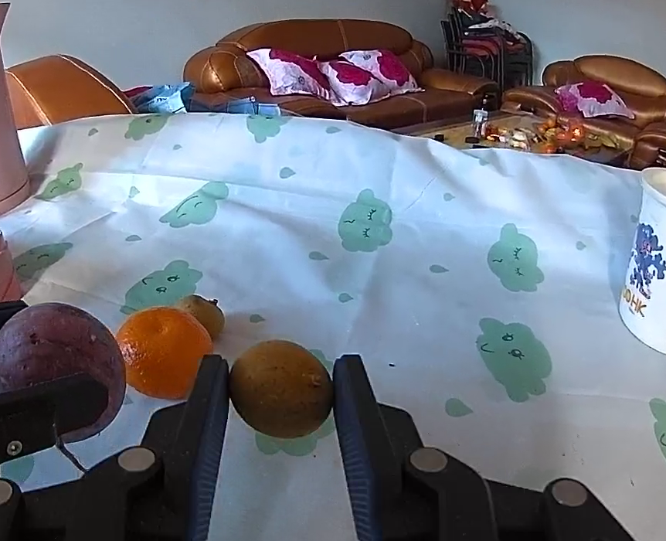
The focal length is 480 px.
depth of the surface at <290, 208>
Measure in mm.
388 mm
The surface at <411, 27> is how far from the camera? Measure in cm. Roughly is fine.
376 cm
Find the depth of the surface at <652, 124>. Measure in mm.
2642 mm
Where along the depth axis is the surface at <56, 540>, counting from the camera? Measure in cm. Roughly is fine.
6 cm
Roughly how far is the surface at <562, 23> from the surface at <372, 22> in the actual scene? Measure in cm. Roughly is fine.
174 cm
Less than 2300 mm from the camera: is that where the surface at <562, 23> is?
no
